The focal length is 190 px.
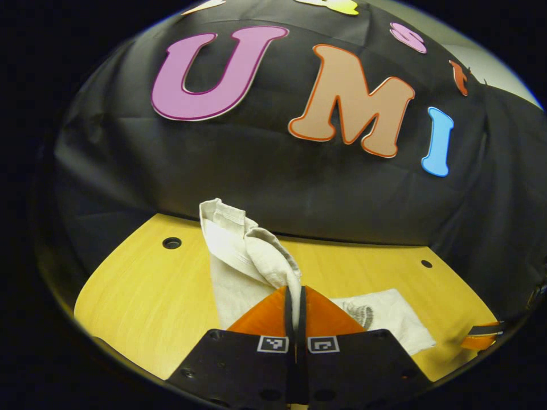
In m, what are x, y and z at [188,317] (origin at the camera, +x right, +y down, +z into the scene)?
(-0.162, 0.221, 0.239)

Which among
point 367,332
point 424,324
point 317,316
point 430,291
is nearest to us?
point 367,332

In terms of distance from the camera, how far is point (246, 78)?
0.292 meters

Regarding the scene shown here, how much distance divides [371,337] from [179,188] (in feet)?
1.617

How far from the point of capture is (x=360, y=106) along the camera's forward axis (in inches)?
13.09

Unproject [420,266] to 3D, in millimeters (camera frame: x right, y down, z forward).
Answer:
(501, 247, 446)

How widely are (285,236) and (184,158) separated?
15.02 inches

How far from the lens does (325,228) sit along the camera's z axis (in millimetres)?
510

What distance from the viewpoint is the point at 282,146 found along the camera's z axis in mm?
384

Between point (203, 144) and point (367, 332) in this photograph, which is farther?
point (203, 144)

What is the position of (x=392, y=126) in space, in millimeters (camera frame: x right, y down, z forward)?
(299, -237, 356)

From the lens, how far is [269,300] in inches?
4.23

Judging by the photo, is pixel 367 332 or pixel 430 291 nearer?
pixel 367 332

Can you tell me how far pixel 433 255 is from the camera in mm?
519

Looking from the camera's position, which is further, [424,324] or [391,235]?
[391,235]

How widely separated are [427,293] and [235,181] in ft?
2.083

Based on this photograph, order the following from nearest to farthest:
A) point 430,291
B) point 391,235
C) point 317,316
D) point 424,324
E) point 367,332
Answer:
point 367,332 < point 317,316 < point 424,324 < point 430,291 < point 391,235

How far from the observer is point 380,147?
38.8 cm

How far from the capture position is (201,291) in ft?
1.011

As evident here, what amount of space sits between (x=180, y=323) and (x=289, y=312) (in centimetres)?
26.7

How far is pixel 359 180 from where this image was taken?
0.434 metres

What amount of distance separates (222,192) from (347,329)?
0.422 m

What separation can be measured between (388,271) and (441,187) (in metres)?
0.417
